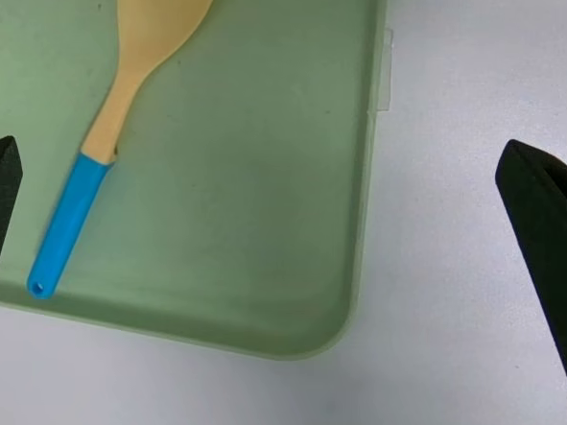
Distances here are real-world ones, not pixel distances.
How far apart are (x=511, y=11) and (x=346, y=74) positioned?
6.0 cm

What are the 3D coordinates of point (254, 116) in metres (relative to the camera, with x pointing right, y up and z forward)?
(-0.013, 0.039, 0.255)

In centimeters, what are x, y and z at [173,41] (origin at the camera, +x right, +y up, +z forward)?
(-4.5, 6.9, 24.7)

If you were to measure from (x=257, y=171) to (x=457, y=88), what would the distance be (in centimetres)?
8.4

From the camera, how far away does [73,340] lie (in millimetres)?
316

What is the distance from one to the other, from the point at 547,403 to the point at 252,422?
5.12 inches

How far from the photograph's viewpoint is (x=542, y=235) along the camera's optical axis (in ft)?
0.354

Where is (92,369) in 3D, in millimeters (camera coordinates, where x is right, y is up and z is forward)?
(-101, -83, 320)

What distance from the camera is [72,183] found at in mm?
266

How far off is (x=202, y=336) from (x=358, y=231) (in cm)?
9.3

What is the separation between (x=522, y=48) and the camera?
0.229 m

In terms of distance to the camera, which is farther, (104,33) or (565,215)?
(104,33)

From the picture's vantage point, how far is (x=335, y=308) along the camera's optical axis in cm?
27.7

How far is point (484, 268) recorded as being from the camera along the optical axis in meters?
0.259

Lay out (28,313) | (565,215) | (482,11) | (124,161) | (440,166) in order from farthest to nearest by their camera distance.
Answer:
(28,313) → (124,161) → (440,166) → (482,11) → (565,215)

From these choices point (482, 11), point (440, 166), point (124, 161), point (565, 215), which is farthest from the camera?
point (124, 161)

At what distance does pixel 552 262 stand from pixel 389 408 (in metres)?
0.201

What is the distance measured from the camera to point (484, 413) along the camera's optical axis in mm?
281

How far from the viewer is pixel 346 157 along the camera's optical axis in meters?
0.254

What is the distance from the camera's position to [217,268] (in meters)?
0.282

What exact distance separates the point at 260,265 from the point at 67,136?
4.15 inches

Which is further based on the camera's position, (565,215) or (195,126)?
(195,126)
